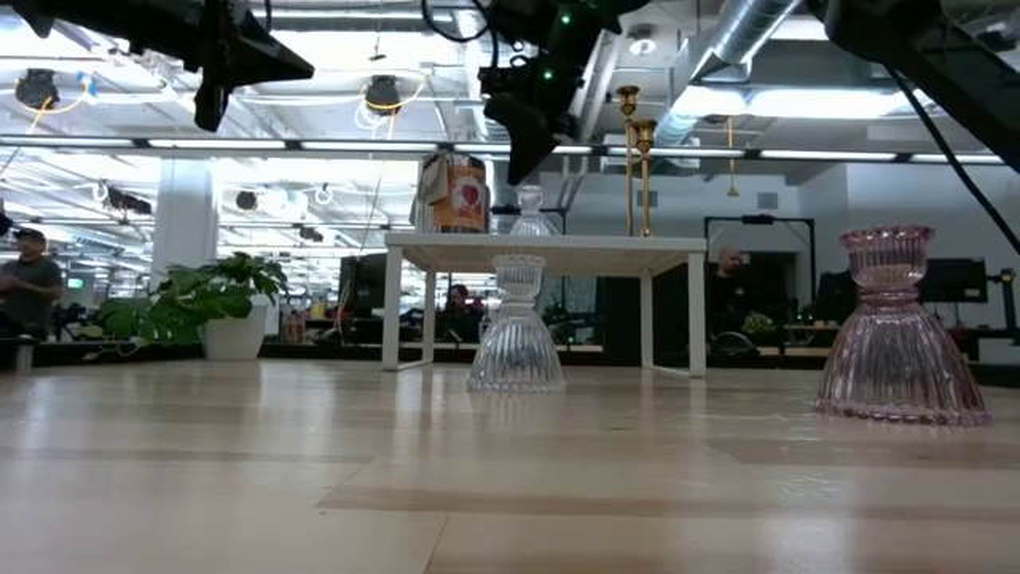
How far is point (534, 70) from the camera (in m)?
0.59
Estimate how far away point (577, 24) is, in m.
0.56
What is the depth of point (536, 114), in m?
0.54
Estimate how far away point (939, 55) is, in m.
0.42
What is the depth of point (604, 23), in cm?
54.4
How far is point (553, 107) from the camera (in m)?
0.59
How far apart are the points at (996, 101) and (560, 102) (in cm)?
37.7
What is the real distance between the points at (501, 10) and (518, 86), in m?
0.09
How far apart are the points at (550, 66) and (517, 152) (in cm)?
10.4
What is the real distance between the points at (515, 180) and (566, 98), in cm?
11.5
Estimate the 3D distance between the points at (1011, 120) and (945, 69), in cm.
6.1
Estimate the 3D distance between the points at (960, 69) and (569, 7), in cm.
35.0
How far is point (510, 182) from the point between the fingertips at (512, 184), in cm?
0.6
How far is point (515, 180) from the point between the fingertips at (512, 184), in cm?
1.1
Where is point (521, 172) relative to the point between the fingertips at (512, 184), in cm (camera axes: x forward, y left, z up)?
-2.0, -1.2, 1.0
